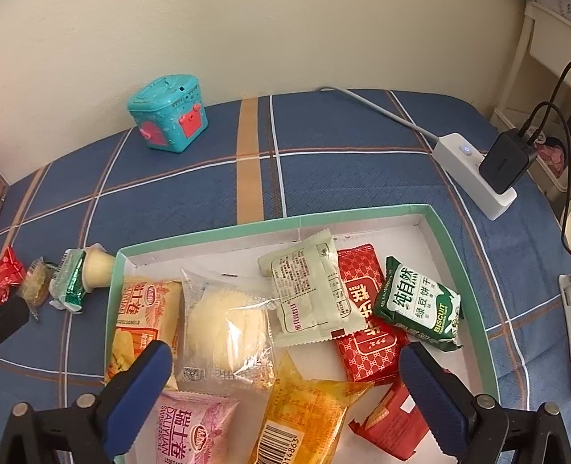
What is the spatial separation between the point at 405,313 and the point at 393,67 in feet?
1.30

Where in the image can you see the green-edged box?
(461, 260)

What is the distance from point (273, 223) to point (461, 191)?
224 mm

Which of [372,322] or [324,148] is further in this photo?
[324,148]

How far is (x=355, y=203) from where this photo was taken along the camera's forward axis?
0.26 metres

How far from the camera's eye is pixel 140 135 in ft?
1.21

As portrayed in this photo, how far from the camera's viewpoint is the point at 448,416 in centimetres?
5.7

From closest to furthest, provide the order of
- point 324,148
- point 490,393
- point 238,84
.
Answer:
point 490,393, point 324,148, point 238,84

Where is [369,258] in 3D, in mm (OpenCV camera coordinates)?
(71, 22, 222)

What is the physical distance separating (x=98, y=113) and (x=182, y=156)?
0.697ft

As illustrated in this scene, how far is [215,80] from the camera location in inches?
14.29

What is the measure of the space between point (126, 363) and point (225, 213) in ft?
0.54

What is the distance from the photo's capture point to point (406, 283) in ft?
0.58

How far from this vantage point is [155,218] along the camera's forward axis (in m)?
0.27

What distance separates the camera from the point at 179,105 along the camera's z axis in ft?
0.94

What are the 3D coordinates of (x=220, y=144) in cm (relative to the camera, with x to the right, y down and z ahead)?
(-8.1, -11.1, 32.6)

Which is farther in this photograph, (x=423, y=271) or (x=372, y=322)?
(x=423, y=271)

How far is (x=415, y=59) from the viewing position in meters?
0.35
